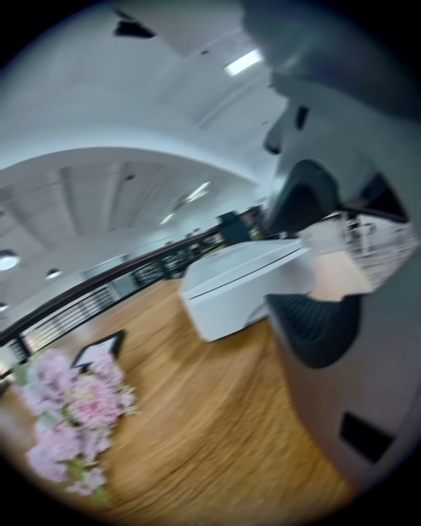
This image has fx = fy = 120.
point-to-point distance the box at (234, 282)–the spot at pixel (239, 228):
168 cm.
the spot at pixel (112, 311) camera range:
54 cm.
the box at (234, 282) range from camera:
14 cm.
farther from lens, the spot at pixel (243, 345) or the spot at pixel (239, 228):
The spot at pixel (239, 228).
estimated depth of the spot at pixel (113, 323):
36 cm.
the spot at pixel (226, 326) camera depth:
15 cm.
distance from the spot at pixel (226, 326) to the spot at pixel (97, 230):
570 cm.
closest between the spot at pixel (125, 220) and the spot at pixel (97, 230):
The spot at pixel (97, 230).
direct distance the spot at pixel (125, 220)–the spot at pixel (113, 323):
536 cm.
